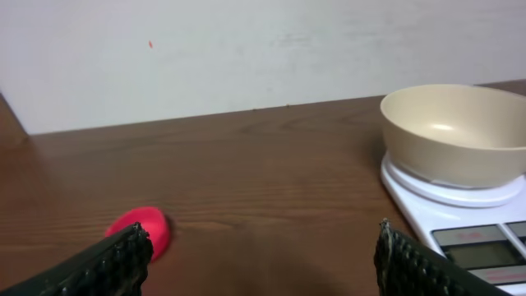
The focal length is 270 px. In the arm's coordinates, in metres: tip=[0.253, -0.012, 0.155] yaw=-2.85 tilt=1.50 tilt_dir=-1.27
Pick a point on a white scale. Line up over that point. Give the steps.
White scale: pixel (466, 221)
Going straight down, the gripper lands: below the picture
Offset right in the picture: about 0.190 m
Offset up in the picture: about 0.127 m
Picture right, in the arm's axes = (cos(yaw), sin(yaw)) = (cos(-2.85), sin(-2.85)) = (-0.958, -0.287)
Picture up, in the arm's axes = (-sin(yaw), cos(yaw)) = (0.287, -0.958)
Move = offset right * picture right + offset up * picture up = 0.190 * (-0.958, -0.287) + 0.127 * (0.287, -0.958) = (-0.146, -0.176) m
New position = tip + move = (0.253, -0.012) + (-0.146, -0.176) = (0.107, -0.188) m
Length of the move = sqrt((-0.146)^2 + (-0.176)^2) = 0.229 m
Lined up before moving (within 0.02 m)? 0.229 >= 0.02, so no
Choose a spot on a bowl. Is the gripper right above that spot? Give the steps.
Bowl: pixel (454, 126)
Going straight down, the gripper lands: below the picture
Offset right in the picture: about 0.250 m
Offset up in the picture: about 0.263 m
Picture right, in the arm's axes = (cos(yaw), sin(yaw)) = (cos(-2.85), sin(-2.85)) = (-0.958, -0.287)
Picture up, in the arm's axes = (-sin(yaw), cos(yaw)) = (0.287, -0.958)
Move = offset right * picture right + offset up * picture up = 0.250 * (-0.958, -0.287) + 0.263 * (0.287, -0.958) = (-0.164, -0.324) m
New position = tip + move = (0.253, -0.012) + (-0.164, -0.324) = (0.089, -0.336) m
Length of the move = sqrt((-0.164)^2 + (-0.324)^2) = 0.363 m
Lined up (within 0.02 m)? 0.363 >= 0.02, so no
